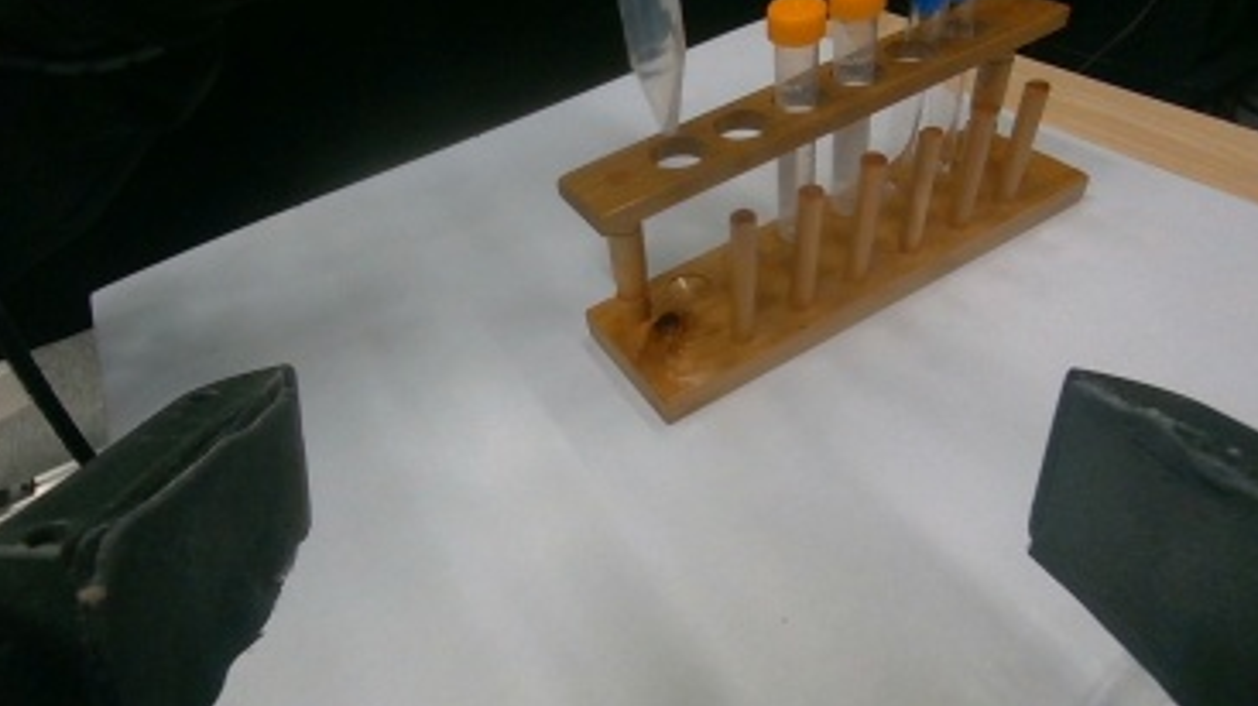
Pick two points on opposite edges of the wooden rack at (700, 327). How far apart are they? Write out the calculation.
Physical size: about 20.8 cm
Opposite edges: (589, 309), (1040, 117)
Size in the image = sqrt((1040 - 589)^2 + (309 - 117)^2) = 490 px
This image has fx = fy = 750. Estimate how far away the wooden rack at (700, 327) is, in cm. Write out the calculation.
Depth = focal length * physical size / size in the image = 750 * 20.8 / 490 = 31.8 cm
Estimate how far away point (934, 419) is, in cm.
28.2
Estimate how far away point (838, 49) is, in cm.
29.6
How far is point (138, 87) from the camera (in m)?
0.274
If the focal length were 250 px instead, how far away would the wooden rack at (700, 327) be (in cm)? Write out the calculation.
Depth = focal length * physical size / size in the image = 250 * 20.8 / 490 = 10.6 cm
